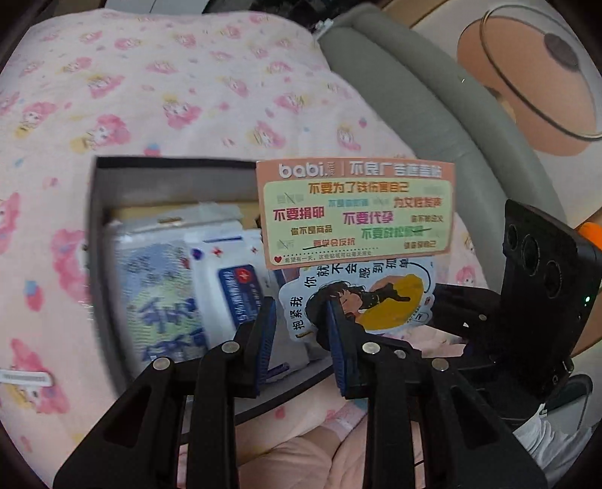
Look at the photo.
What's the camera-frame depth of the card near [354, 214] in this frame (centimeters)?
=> Depth: 10.8 centimeters.
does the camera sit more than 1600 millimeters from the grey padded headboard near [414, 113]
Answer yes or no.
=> no
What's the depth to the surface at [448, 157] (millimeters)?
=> Around 616 millimeters.
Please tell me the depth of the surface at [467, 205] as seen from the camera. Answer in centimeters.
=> About 59.1 centimeters.
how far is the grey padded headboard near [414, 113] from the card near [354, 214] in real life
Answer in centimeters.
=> Looks like 82.5 centimeters.
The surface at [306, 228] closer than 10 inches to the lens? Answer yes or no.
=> yes
